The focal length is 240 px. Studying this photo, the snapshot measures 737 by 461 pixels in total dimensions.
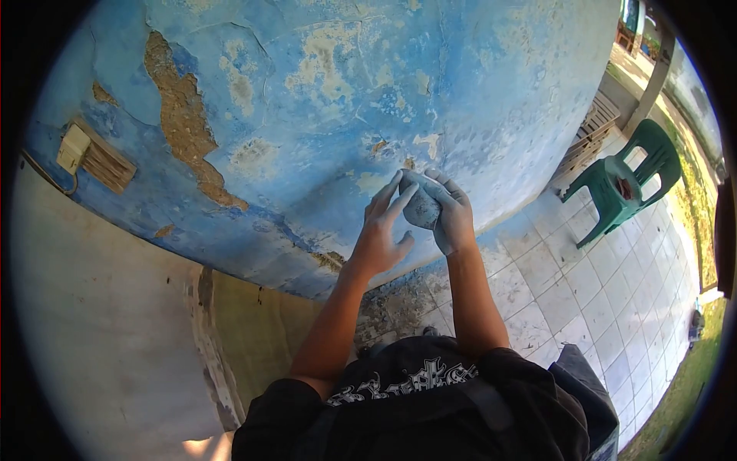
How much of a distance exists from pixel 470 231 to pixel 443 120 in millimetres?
296

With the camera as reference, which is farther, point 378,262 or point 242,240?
point 242,240

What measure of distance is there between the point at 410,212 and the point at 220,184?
0.372 m

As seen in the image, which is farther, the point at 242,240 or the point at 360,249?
the point at 242,240

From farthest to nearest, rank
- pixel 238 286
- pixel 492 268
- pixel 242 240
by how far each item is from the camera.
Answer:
pixel 492 268 → pixel 238 286 → pixel 242 240

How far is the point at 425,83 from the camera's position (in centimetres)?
38.4

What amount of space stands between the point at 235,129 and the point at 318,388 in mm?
435

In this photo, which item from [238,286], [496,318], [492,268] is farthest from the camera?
[492,268]

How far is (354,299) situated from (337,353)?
0.096m

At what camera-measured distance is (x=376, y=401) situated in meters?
0.239

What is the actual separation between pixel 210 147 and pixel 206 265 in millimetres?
397

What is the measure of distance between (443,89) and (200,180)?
0.521m

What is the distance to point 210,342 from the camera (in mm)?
483

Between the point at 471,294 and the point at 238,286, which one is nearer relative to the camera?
the point at 471,294

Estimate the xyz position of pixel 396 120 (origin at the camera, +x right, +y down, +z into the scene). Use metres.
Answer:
(0.049, -0.246, 0.450)

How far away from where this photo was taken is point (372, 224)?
0.386 metres

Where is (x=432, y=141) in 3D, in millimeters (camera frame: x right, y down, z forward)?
(150, -242, 547)

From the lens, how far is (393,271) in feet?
4.423

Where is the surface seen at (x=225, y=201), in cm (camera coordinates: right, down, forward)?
(-31.7, -7.8, 43.1)

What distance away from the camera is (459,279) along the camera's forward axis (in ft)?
1.242

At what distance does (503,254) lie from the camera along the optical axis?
1.408 meters

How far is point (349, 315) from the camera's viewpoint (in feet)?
1.245

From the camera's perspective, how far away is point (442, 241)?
1.282ft
